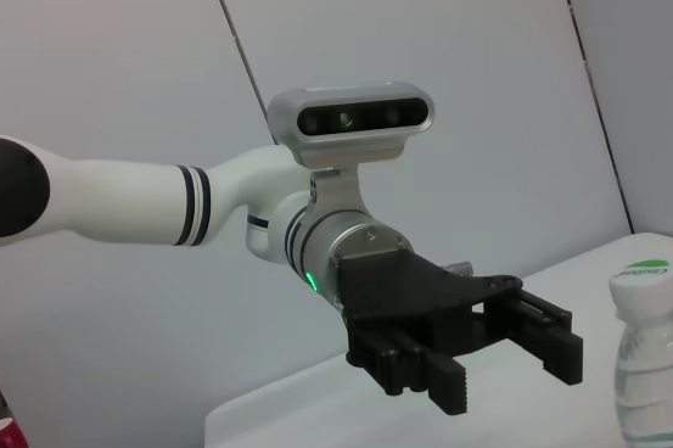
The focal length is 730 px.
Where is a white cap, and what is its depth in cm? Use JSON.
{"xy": [649, 287], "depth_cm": 33.5}
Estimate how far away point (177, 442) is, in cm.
88.8
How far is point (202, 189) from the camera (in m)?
0.511
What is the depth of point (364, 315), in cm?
38.2
